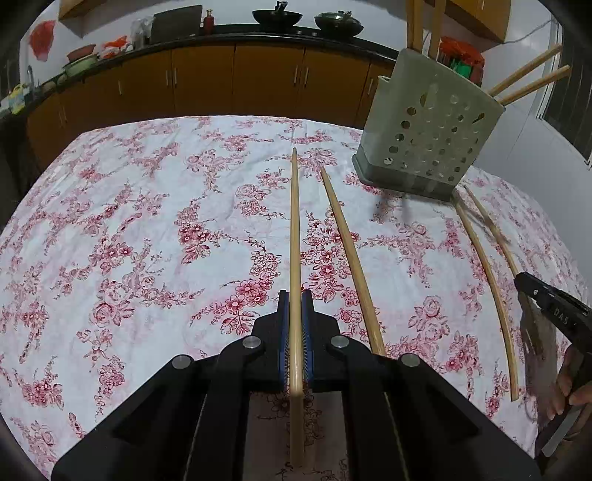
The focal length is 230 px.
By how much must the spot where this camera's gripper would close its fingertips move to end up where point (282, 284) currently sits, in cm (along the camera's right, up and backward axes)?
(-0.7, 0.8, -0.8)

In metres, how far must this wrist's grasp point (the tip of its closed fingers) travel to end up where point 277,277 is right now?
0.02

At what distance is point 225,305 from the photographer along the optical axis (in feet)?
0.41

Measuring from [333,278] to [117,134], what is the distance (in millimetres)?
364

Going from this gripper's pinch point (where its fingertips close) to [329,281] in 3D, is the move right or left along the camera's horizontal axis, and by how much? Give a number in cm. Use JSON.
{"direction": "right", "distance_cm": 2.2}

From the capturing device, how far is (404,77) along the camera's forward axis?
132 mm

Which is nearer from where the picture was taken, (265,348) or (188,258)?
(265,348)

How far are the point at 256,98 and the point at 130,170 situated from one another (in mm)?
1204

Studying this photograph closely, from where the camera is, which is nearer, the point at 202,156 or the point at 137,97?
the point at 202,156

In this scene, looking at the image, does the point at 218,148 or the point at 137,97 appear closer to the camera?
the point at 218,148

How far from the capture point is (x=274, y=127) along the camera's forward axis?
0.28 meters

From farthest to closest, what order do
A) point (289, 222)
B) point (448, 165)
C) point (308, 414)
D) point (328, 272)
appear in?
point (448, 165) > point (289, 222) > point (328, 272) > point (308, 414)

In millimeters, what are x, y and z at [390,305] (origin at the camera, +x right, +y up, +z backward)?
(63, -43, -138)

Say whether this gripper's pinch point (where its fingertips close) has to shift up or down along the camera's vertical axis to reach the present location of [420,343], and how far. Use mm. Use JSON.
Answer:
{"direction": "down", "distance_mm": 33}

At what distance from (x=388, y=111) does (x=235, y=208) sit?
0.509 ft

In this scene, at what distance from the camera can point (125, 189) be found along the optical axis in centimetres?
17.0

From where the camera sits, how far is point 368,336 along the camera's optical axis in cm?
12.2

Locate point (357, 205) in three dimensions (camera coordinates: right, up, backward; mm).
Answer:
(55, 31, -197)

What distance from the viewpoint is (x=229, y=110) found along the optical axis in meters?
1.17

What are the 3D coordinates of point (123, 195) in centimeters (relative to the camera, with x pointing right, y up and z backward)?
(-16.0, 4.2, -16.6)

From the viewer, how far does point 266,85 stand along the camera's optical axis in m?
1.07

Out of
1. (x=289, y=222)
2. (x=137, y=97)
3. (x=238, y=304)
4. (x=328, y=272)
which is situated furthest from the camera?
(x=137, y=97)

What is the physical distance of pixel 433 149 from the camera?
0.18 m

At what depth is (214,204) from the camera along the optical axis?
0.17 m

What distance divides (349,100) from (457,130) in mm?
1243

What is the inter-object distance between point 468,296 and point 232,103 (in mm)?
1409

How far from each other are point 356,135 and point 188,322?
1.018ft
